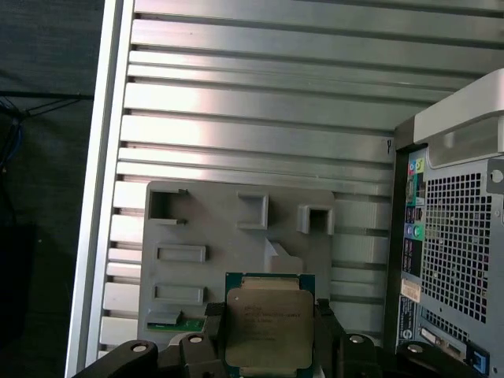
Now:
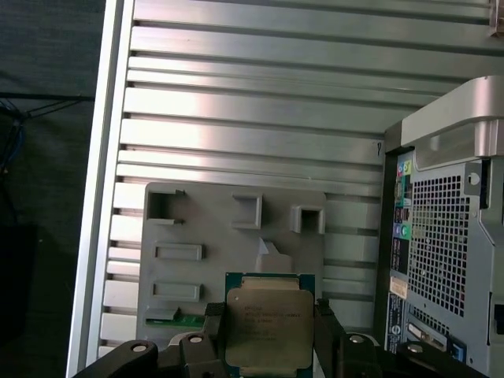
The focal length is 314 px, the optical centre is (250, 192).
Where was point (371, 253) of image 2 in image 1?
[381, 254]
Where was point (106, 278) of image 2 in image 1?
[106, 280]
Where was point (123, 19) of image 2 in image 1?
[123, 11]
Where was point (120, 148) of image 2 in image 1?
[120, 145]
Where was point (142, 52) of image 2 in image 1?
[142, 46]
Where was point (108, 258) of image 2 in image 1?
[108, 260]
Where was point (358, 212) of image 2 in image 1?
[367, 212]
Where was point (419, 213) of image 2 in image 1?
[433, 213]
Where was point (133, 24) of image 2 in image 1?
[134, 17]
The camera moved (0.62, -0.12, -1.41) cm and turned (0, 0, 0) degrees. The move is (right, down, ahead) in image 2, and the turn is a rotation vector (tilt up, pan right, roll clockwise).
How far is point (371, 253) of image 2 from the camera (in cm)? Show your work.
Same point in image 1: (381, 254)
Lens distortion: small
Without the rotation = (381, 254) rotated by (0, 0, 0) degrees = (381, 254)
Shift in x = 381 - 371 = 10 px
Pixels from centre = 381 - 250 = 131 px
Depth = (focal length · move right - pixels from centre · move ahead) / shift = (314 · 0.62 - 131 · (-1.41)) / 10 = (194.68 - (-184.71)) / 10 = 379.39 / 10 = 37.9 cm
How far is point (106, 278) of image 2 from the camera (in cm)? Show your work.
Same point in image 1: (106, 280)
Lens distortion: small
Without the rotation = (106, 280) rotated by (0, 0, 0) degrees = (106, 280)
Shift in y = 280 - 278 = 2 px, too small to triangulate
Depth by eye ≈ 38.2 cm
